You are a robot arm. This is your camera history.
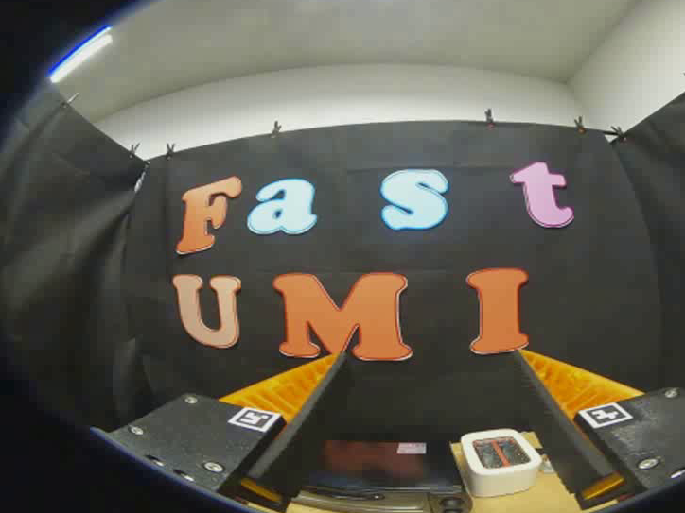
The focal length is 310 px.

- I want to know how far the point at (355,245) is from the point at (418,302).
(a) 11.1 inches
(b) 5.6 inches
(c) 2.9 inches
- (a)
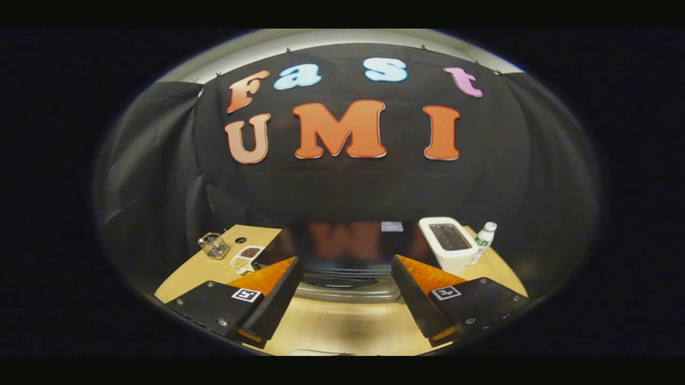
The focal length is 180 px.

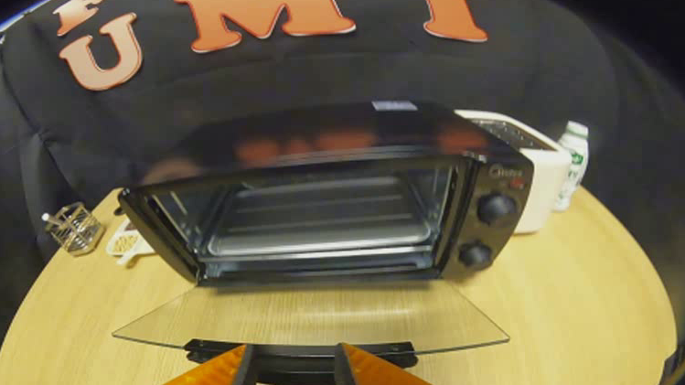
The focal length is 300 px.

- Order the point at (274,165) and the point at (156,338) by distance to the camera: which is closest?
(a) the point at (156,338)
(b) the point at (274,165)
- (b)
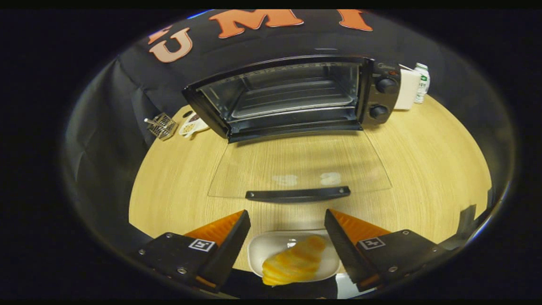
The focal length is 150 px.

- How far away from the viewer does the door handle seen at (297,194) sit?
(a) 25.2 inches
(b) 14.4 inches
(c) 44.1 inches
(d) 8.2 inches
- (d)
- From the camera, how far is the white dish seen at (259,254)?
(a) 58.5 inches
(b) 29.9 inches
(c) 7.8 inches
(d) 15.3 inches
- (c)
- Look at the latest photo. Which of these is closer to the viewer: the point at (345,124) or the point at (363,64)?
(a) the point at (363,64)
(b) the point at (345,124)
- (a)
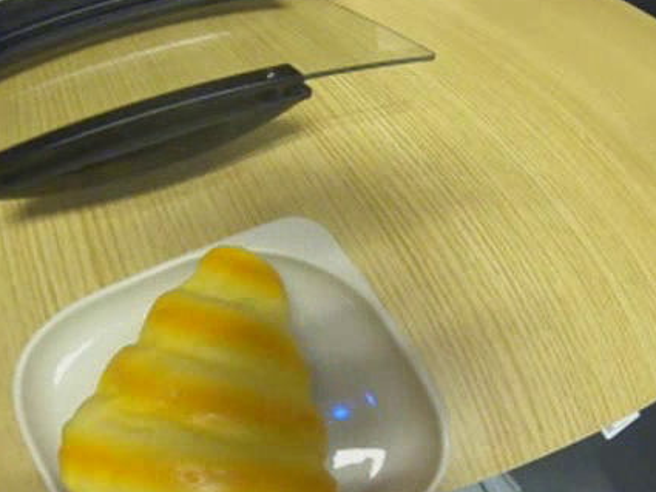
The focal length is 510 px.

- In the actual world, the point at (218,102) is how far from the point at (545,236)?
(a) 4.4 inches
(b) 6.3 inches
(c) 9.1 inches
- (b)
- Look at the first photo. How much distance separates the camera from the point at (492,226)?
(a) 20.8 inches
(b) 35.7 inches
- (b)
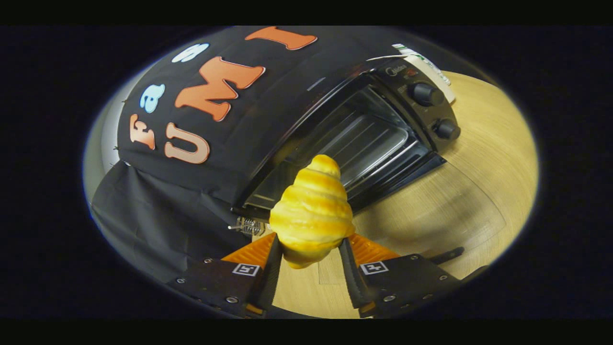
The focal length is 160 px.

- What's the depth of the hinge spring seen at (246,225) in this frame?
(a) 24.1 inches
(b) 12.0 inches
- (a)
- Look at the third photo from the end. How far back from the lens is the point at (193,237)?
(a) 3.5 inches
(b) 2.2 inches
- (a)
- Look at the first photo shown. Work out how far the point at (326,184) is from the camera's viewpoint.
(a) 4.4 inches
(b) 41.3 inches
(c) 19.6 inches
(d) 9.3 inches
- (b)
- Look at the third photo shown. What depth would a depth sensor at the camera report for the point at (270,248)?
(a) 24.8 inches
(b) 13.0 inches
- (b)
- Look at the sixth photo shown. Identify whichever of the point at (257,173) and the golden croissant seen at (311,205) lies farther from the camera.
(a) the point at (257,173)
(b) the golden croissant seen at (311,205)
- (a)
